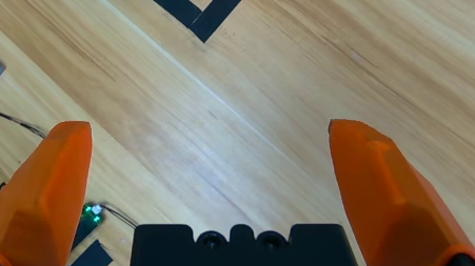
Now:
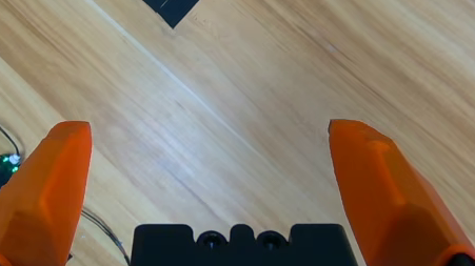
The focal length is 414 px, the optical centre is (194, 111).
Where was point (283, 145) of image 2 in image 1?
[313, 150]
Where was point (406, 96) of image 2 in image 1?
[432, 99]
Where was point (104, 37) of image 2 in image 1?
[141, 53]
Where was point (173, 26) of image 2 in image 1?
[204, 41]
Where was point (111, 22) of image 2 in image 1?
[146, 39]
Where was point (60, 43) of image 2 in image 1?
[100, 60]
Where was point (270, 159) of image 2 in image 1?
[300, 164]
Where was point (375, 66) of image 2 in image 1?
[400, 72]
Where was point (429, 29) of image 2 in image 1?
[452, 34]
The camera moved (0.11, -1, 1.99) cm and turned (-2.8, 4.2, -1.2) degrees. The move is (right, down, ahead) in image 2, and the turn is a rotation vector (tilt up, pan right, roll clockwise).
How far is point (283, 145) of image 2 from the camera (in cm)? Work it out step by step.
In image 1: (313, 150)
Lens distortion: small
Without the rotation = (313, 150) rotated by (2.8, -4.2, 1.2) degrees = (280, 131)
Disparity in y = 131 - 145 = -14 px
Pixels from centre = 131 - 111 = 20 px
Depth = (focal length × move down - pixels from centre × move ahead) / disparity = (414 × (-1) - 20 × 1.99) / (-14) = (-414 - 39.8) / (-14) = -453.8 / (-14) = 32.4 cm
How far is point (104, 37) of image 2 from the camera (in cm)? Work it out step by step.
In image 1: (141, 53)
Lens distortion: small
Without the rotation = (141, 53) rotated by (2.8, -4.2, 1.2) degrees = (111, 30)
Disparity in x = 111 - 104 = 7 px, too small to triangulate
Estimated depth ≈ 35.0 cm
